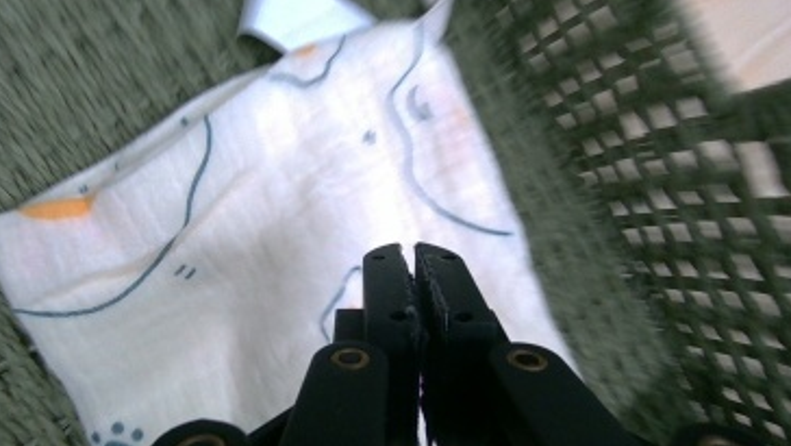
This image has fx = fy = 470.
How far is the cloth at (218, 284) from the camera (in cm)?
14.3
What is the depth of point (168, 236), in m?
0.131
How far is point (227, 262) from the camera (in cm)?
13.7
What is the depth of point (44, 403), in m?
0.138
